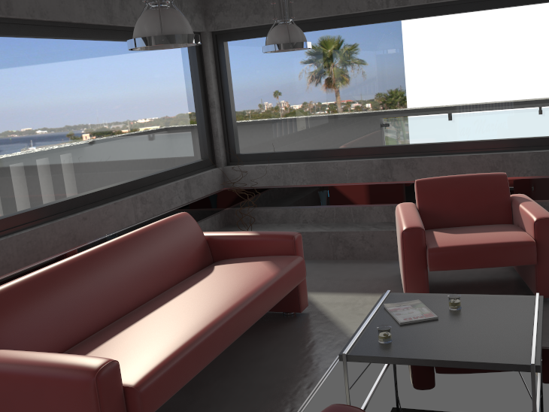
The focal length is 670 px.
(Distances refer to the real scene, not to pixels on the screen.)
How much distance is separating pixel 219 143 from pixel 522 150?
10.6 feet

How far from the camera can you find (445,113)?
666cm

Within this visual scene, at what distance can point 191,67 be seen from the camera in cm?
727

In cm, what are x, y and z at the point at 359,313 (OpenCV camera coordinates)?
(67, 84, 522)

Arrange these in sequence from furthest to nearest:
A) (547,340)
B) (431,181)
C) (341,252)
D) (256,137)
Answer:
1. (256,137)
2. (341,252)
3. (431,181)
4. (547,340)

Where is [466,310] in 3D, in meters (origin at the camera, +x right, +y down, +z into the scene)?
(1.13, 0.61, 3.86)

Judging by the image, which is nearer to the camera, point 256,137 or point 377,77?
point 377,77

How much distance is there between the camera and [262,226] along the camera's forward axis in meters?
7.37

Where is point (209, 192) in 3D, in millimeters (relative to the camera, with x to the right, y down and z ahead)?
(-700, -143, 7270)

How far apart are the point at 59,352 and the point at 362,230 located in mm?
3599

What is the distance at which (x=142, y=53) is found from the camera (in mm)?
6444

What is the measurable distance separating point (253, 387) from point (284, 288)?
82 cm

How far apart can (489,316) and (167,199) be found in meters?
3.64

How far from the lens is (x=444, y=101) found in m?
6.64

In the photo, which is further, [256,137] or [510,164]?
[256,137]

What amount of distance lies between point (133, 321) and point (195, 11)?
4.05m

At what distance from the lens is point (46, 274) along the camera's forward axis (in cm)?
396

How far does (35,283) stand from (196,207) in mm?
3230

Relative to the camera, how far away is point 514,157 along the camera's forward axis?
248 inches

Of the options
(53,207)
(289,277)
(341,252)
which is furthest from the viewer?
(341,252)

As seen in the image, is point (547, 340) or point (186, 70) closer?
point (547, 340)

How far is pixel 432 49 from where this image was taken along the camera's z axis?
6578mm

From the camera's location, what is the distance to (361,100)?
697 centimetres
